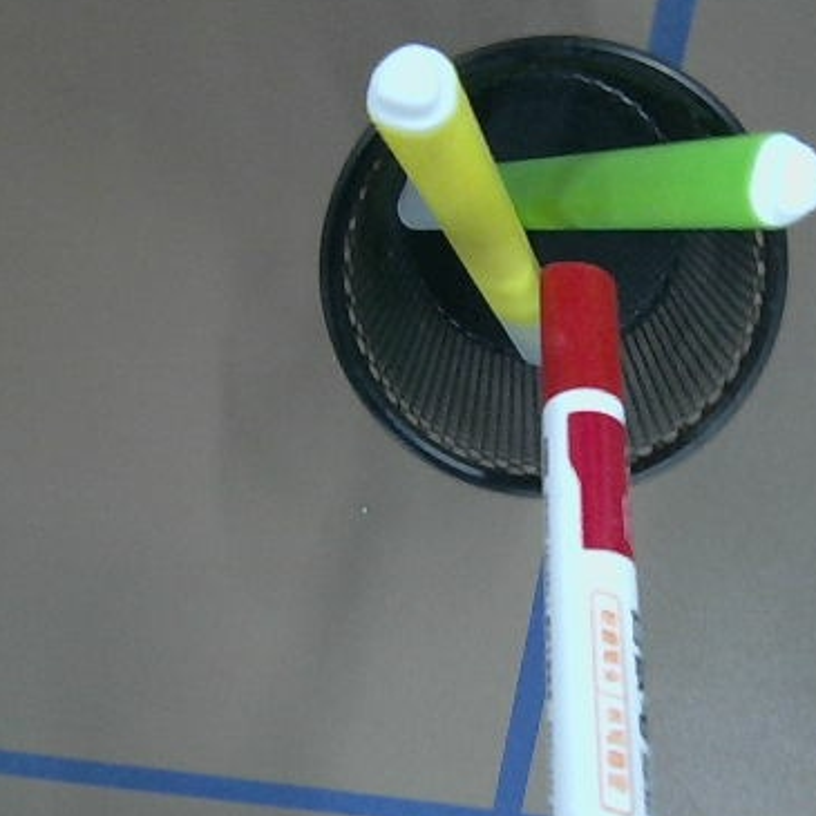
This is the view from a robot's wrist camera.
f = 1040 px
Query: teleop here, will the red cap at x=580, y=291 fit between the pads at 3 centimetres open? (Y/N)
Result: Y
